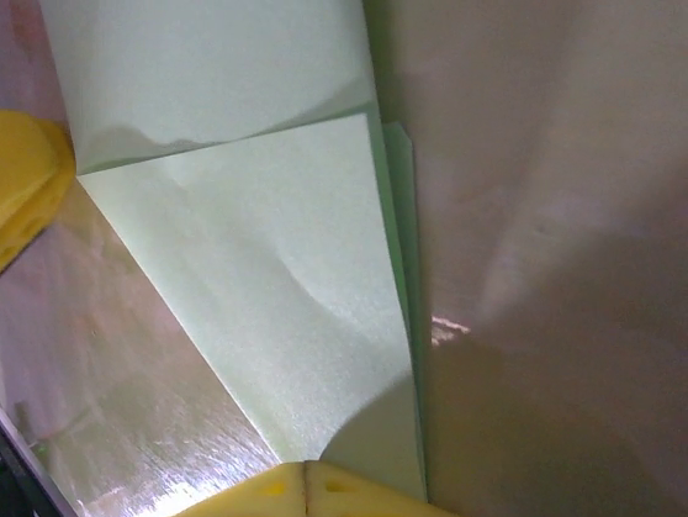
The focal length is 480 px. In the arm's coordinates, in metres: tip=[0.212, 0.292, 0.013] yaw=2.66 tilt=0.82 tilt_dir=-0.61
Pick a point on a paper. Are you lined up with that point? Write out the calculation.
Paper: pixel (257, 233)
Where the gripper would land if it went straight down: (310, 482)
Offset right in the picture ≈ -0.009 m
Offset up in the picture ≈ 0.048 m
Picture right, in the arm's axes = (cos(yaw), sin(yaw)) = (cos(2.66), sin(2.66)) = (-0.886, 0.463)
Picture up, in the arm's axes = (-sin(yaw), cos(yaw)) = (-0.463, -0.886)
Move = offset right · picture right + offset up · picture up = -0.009 · (-0.886, 0.463) + 0.048 · (-0.463, -0.886) = (-0.014, -0.047) m
New position = tip + move = (0.212, 0.292) + (-0.014, -0.047) = (0.198, 0.245) m
Distance to move = √((-0.014)² + (-0.047)²) = 0.049 m
Lined up (within 0.02 m)? 0.049 ≥ 0.02, so no
